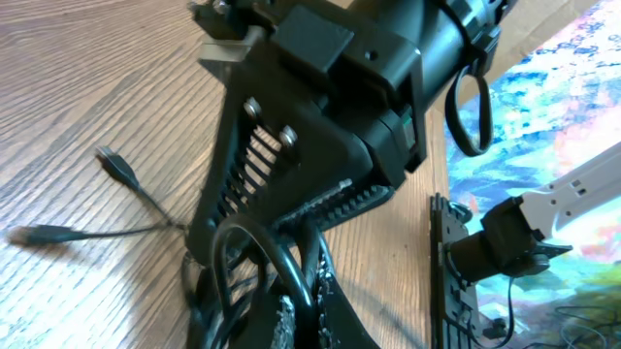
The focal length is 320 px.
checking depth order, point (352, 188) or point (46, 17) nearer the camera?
I'd say point (352, 188).
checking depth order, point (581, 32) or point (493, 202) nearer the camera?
I'd say point (581, 32).
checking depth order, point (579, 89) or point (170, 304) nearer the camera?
I'd say point (170, 304).
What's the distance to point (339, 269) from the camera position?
Point (339, 269) sits about 38.3cm away.
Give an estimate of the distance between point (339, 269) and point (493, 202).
91.7cm or so.
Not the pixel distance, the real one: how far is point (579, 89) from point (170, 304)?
Somewhere around 102.0cm.
